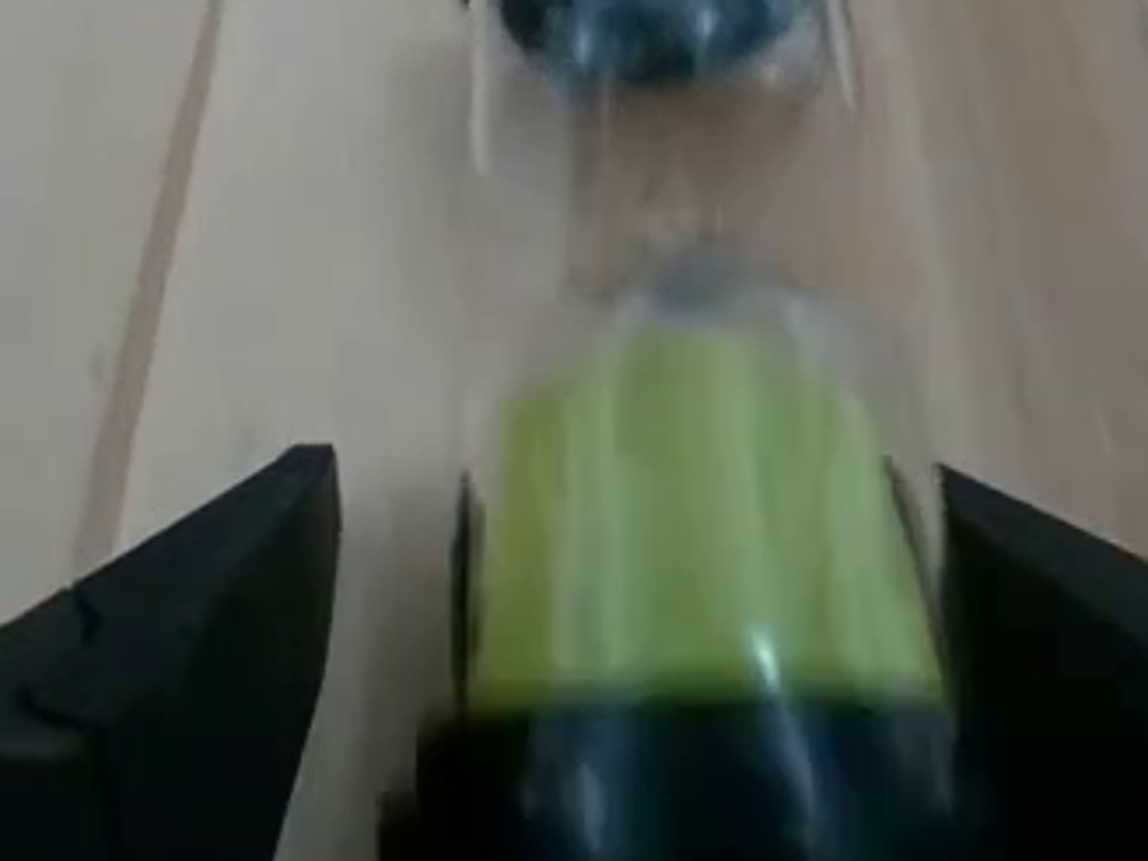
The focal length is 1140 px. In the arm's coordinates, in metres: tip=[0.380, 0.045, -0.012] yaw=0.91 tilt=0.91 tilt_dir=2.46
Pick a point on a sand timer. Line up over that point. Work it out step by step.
Sand timer: at (694, 411)
Going straight down, the gripper lands at: (616, 507)
Offset right in the image ~ 0.003 m
Offset up in the image ~ -0.003 m
Image right, in the arm's axes = (cos(yaw), sin(yaw)) = (cos(0.91), sin(0.91)) = (0.614, 0.790)
Image up, in the arm's axes = (-sin(yaw), cos(yaw)) = (-0.790, 0.614)
Move = offset right * image right + offset up * image up = 0.003 * (0.614, 0.790) + (-0.003) * (-0.790, 0.614) = (0.004, 0.001) m
Goal = tip + move = (0.380, 0.045) + (0.004, 0.001) = (0.384, 0.046) m
Distance to move = sqrt(0.004**2 + 0.001**2) = 0.004 m
Lined up before moving (within 0.02 m)? 0.004 < 0.02, so yes
